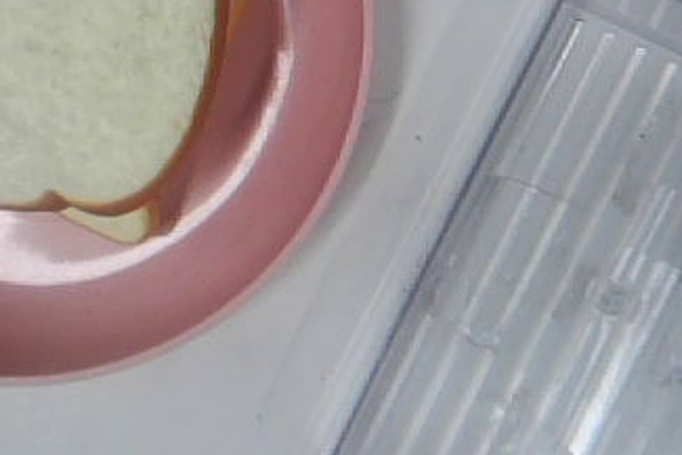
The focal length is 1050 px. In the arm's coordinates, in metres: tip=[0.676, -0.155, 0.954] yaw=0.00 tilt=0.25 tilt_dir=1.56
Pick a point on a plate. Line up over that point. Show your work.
Plate: pixel (296, 183)
Going straight down, the gripper lands at: (319, 156)
Offset right in the picture ~ -0.007 m
Offset up in the picture ~ -0.009 m
Picture right, in the arm's axes = (cos(yaw), sin(yaw)) = (cos(0.00), sin(0.00)) = (1.000, 0.000)
Picture up, in the arm's axes = (-sin(yaw), cos(yaw)) = (0.000, 1.000)
Move = offset right * picture right + offset up * picture up = -0.007 * (1.000, 0.000) + (-0.009) * (0.000, 1.000) = (-0.007, -0.009) m
New position = tip + move = (0.676, -0.155) + (-0.007, -0.009) = (0.669, -0.164) m
Distance to move = sqrt((-0.007)**2 + (-0.009)**2) = 0.011 m
Lined up before the move (within 0.02 m)? 0.011 < 0.02, so yes
